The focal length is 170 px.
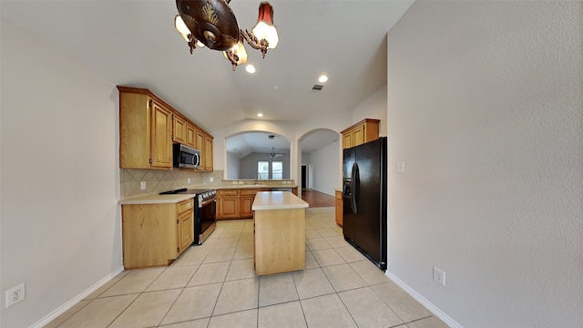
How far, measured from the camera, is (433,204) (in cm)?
151

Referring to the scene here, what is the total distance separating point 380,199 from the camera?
84.9 inches

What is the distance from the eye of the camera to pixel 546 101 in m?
0.90

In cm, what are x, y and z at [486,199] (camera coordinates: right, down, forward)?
(131, 23, 114)

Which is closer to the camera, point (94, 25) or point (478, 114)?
point (478, 114)

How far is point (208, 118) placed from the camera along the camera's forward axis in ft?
12.9

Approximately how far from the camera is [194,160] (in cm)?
336

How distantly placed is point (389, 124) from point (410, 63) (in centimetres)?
63

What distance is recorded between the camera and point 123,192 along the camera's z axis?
7.14ft

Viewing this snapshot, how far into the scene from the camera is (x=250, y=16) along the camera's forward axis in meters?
1.78

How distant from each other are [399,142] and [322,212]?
11.6 ft

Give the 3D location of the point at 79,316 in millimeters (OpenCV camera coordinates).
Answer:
(-1795, 1293, 1450)

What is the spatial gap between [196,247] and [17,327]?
5.19ft

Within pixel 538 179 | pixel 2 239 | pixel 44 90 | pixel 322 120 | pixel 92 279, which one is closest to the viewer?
pixel 538 179

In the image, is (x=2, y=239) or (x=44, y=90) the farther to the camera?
(x=44, y=90)

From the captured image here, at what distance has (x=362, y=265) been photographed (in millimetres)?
2219

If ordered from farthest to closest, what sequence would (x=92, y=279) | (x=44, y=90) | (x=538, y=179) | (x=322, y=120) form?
1. (x=322, y=120)
2. (x=92, y=279)
3. (x=44, y=90)
4. (x=538, y=179)

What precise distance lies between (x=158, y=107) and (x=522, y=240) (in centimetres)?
375

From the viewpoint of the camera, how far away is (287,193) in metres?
2.95

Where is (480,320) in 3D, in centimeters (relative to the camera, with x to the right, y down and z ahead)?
(130, 107, 117)

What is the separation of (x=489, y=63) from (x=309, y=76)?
6.85ft

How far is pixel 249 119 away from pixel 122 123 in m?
2.93

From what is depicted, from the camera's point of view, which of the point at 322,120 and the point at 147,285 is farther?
the point at 322,120
